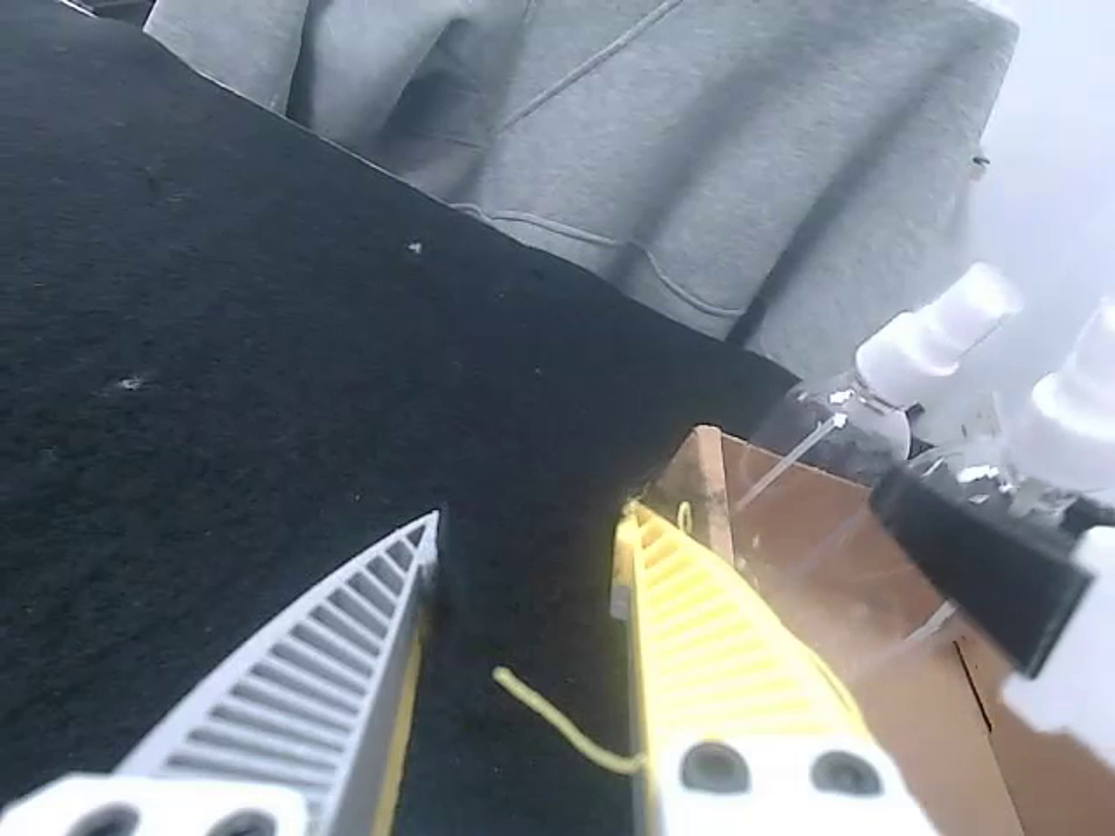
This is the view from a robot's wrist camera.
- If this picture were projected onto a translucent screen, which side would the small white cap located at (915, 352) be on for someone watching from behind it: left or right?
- left
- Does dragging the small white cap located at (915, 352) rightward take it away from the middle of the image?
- yes
